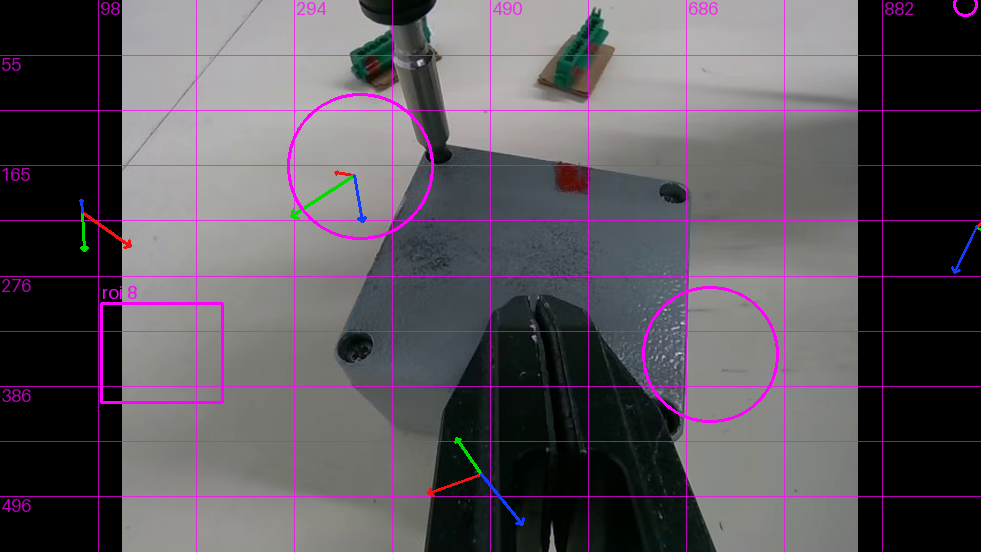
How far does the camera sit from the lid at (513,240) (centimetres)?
About 10.9 centimeters

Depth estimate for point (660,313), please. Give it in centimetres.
About 10.0 centimeters

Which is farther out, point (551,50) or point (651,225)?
Point (551,50)

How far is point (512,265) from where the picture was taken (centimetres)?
About 10.6 centimeters

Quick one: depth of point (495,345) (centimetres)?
About 7.9 centimeters

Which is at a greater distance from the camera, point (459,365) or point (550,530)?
Point (459,365)

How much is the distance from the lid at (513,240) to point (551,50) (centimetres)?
About 17.0 centimeters

